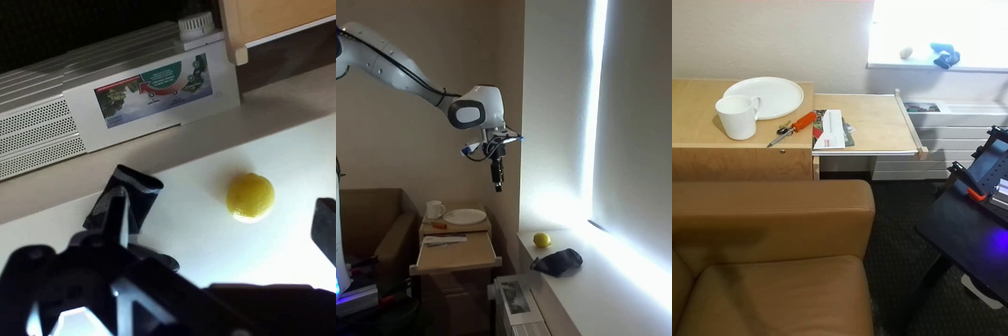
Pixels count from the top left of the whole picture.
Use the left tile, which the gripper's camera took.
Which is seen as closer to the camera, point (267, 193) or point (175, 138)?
point (267, 193)

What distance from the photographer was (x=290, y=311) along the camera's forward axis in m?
0.088

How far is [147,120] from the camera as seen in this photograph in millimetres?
630

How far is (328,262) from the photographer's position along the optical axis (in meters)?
0.661

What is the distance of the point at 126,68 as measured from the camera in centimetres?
60.4

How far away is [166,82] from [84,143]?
7.34 inches

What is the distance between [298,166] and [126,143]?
0.991 feet

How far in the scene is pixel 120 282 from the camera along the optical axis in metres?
0.092

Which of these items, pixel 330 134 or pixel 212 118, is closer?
pixel 330 134

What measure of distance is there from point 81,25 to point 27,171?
1.993ft

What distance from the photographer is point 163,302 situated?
3.20 inches

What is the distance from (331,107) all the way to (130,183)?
0.351 meters

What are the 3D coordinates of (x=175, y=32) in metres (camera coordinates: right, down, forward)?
(0.017, -0.302, 0.764)

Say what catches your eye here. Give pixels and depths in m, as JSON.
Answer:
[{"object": "lemon", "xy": [251, 197], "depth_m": 0.472}]

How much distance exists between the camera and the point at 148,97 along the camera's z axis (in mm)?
611

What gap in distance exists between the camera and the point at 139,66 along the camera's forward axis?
58.7 cm

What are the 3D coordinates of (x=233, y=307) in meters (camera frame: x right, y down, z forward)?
(0.016, 0.035, 0.086)

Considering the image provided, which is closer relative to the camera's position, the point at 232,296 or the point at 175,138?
the point at 232,296
